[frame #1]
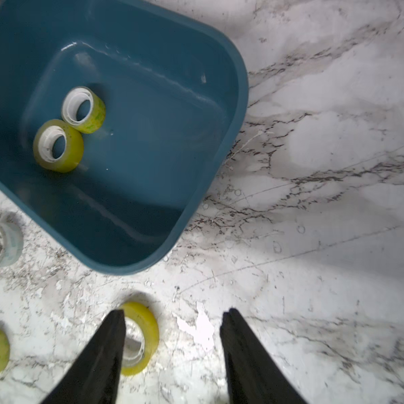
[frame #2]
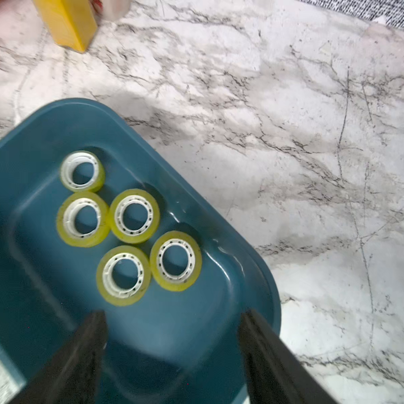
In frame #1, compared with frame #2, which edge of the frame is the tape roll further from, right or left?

Right

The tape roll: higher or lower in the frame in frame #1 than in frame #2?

Higher

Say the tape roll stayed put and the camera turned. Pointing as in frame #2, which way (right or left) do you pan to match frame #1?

Right

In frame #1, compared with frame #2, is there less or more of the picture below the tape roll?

More

